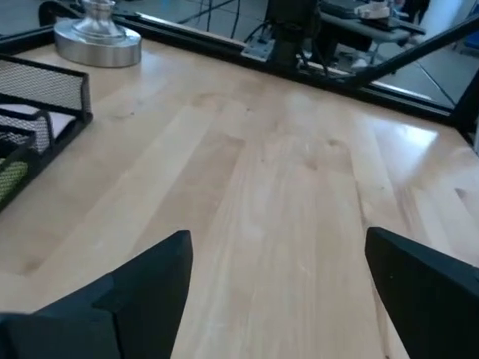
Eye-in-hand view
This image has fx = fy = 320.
Does the organizer at pixel (x=28, y=96) appear on the right-hand side relative to the gripper? Answer in JSON.
Answer:
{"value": false}
Camera distance of the organizer at pixel (x=28, y=96)? (Unit: millimetres) Answer in JSON.
Answer:
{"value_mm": 334}
Along the tool's up/down axis, how far is the organizer at pixel (x=28, y=96) from the gripper's pointing line? (Unit: millimetres) Answer in JSON. Count up as positive.
Answer:
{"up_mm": 26}
